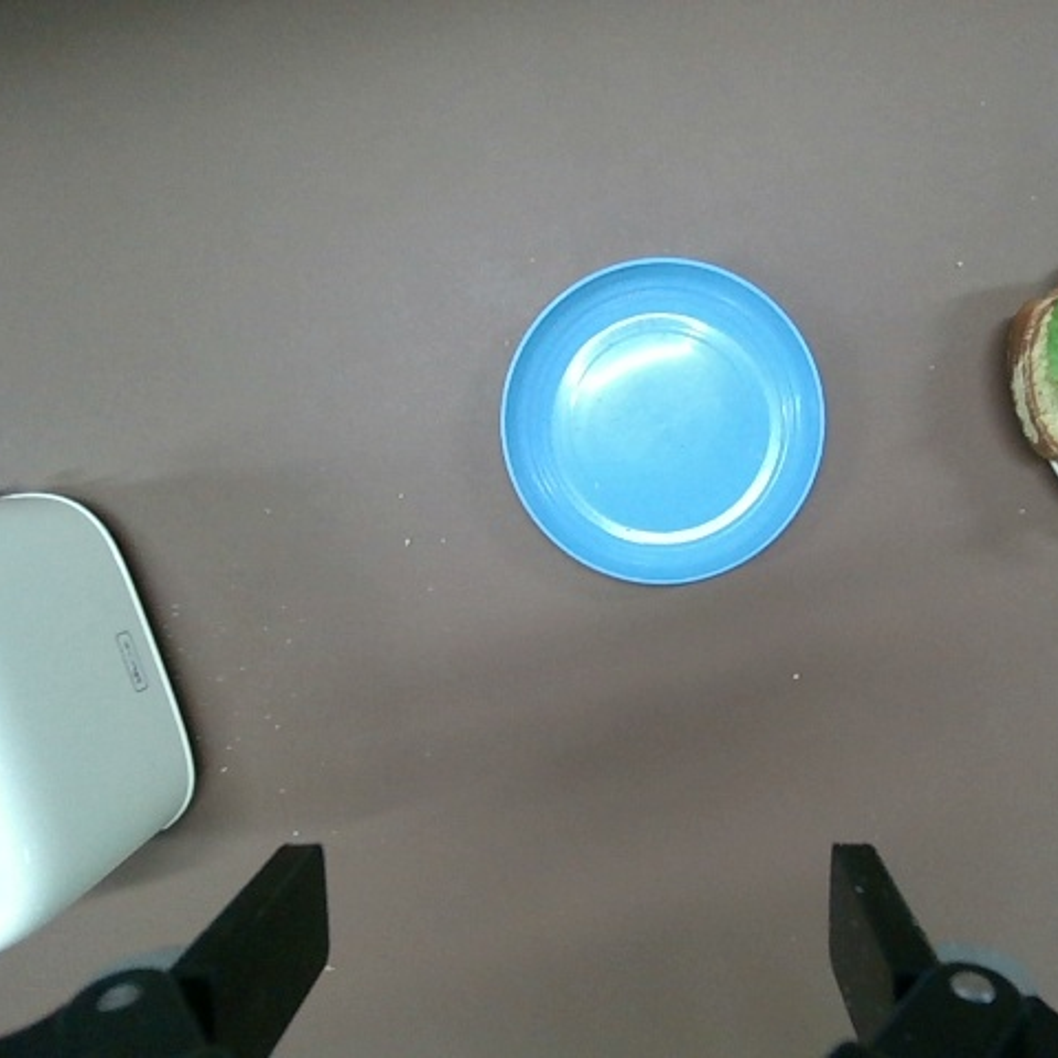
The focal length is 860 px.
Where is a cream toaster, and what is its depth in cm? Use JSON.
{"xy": [58, 761], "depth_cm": 43.1}
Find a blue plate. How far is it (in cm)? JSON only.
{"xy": [664, 395], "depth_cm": 53.4}
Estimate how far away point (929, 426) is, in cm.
55.0
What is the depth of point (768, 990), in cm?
59.5
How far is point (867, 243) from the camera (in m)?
0.535
